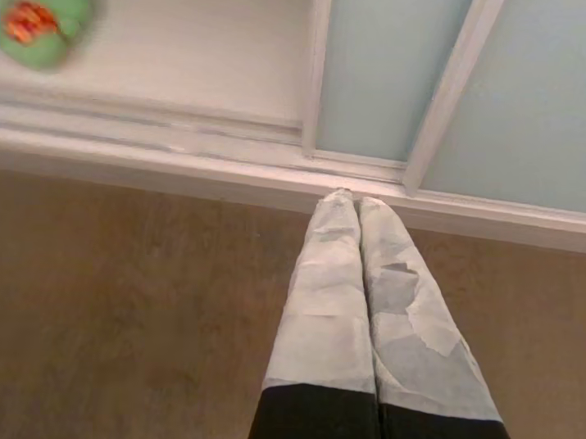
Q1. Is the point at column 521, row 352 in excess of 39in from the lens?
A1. No.

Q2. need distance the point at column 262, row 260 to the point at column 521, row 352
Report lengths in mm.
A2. 411

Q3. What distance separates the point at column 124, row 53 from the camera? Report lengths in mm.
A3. 866

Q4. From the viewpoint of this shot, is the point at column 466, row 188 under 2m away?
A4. Yes.

